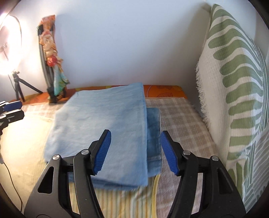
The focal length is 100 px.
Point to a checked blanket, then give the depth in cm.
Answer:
(181, 120), 29.8 cm

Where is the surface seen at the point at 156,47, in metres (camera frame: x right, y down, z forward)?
(0.076, -0.216, 0.317)

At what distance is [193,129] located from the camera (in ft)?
0.906

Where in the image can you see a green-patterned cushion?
(235, 94)

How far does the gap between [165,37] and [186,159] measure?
0.369 meters

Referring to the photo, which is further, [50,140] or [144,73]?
[144,73]

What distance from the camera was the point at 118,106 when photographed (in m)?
0.245

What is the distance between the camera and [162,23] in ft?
0.822

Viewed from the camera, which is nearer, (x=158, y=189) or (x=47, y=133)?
(x=158, y=189)

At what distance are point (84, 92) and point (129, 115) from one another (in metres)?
0.183

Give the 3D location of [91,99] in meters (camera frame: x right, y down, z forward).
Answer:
(-0.123, -0.027, 0.277)

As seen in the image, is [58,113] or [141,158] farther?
[58,113]

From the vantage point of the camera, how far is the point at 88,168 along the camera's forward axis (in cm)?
5.7

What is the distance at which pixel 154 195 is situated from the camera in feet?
0.502

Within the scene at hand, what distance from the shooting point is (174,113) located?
320 millimetres

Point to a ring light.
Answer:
(8, 45)

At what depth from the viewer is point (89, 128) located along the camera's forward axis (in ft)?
0.689

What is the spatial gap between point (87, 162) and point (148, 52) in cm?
36.7

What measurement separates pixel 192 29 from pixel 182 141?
39.0cm

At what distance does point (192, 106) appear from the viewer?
0.350 m
